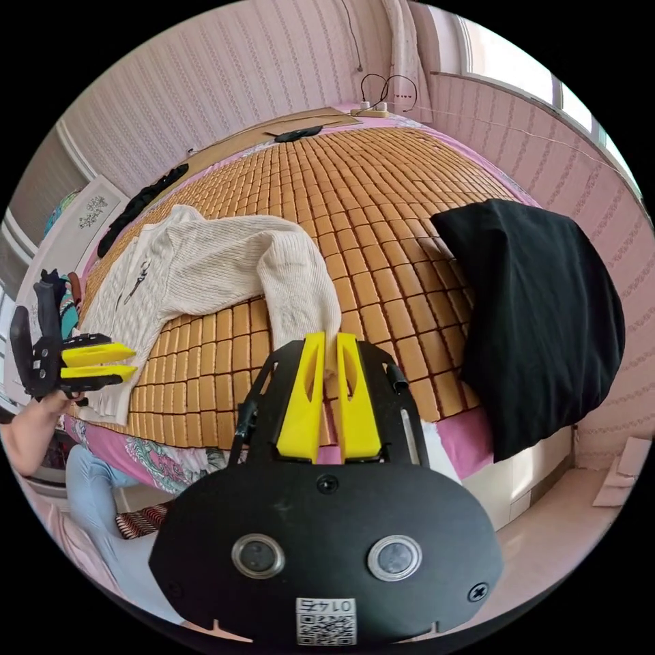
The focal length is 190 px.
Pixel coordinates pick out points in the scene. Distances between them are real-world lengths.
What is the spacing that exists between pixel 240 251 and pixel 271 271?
0.064 meters

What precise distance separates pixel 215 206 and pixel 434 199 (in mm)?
423

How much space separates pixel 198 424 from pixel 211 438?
0.88 inches

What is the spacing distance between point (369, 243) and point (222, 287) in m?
0.180

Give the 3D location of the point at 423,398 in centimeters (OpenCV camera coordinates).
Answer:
(7.7, 5.1, 13.8)

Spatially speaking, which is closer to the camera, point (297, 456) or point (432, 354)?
point (297, 456)

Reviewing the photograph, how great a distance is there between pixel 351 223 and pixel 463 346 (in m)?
0.191

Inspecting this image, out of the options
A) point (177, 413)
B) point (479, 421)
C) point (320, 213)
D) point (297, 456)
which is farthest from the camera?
point (320, 213)

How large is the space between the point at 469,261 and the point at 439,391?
11.7cm

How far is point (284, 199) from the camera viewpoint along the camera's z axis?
0.265m

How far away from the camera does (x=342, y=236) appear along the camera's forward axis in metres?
0.209

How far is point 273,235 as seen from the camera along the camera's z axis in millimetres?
176

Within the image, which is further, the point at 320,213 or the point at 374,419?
the point at 320,213

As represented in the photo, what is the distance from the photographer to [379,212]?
0.215 m

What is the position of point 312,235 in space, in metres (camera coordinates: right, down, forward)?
(-0.019, -0.125, 0.218)

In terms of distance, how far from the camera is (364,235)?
0.204 meters

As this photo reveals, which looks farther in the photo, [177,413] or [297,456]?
[177,413]

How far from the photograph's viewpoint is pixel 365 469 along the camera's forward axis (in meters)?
0.047

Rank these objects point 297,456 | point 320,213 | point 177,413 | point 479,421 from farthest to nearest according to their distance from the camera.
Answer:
point 320,213, point 177,413, point 479,421, point 297,456

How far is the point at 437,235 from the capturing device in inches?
7.51

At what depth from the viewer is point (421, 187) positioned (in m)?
0.234

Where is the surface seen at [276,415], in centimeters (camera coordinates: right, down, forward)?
(-2.0, 3.1, 6.8)

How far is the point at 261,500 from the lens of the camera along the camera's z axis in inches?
1.52
